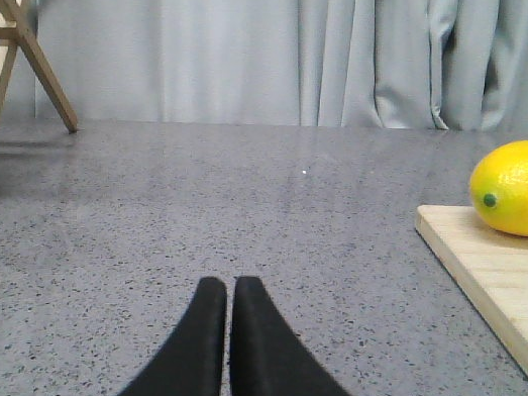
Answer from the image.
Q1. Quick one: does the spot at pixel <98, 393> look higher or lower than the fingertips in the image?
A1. lower

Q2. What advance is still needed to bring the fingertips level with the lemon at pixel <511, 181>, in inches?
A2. roughly 7.7 inches

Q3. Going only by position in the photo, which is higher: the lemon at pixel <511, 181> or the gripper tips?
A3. the lemon at pixel <511, 181>

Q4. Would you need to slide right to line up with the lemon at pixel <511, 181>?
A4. yes

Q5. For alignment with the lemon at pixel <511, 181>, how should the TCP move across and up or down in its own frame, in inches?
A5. 7.1 inches right / 1.8 inches down

